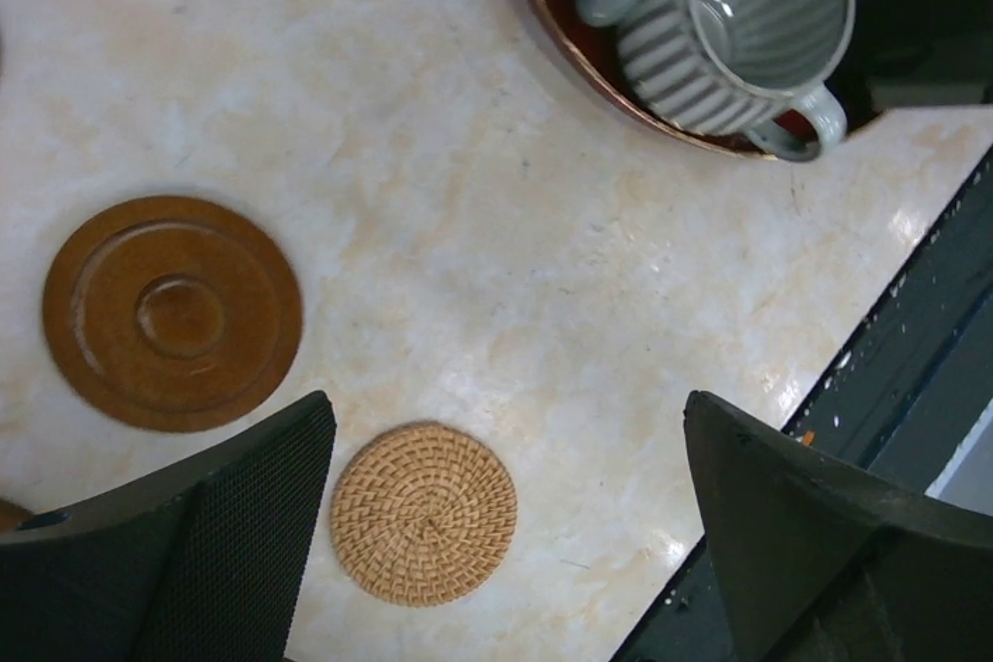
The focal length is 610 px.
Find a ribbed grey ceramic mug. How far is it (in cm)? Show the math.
Location: (777, 30)
Endpoints: (627, 76), (826, 76)
Span in pixels = 826 − 627 = 199 px
Real span ≈ 9.1 cm
Depth = focal length × real span / span in pixels = 610 × 9.1 / 199 = 27.9 cm
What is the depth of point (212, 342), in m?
0.28
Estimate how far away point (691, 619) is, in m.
0.38
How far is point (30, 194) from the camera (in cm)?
26.6
